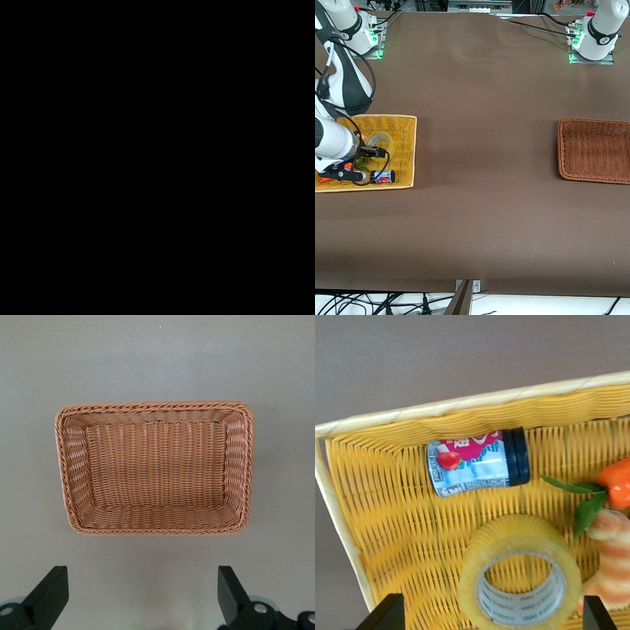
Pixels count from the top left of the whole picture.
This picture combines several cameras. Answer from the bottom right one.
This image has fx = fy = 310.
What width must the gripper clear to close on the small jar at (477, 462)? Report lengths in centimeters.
4.2
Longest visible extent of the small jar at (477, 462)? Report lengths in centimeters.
7.8
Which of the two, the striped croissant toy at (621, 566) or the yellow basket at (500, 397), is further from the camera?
striped croissant toy
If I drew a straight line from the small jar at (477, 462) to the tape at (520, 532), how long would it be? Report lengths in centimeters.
7.3
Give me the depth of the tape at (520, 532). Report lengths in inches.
10.5
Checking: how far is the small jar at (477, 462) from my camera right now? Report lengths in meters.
0.237
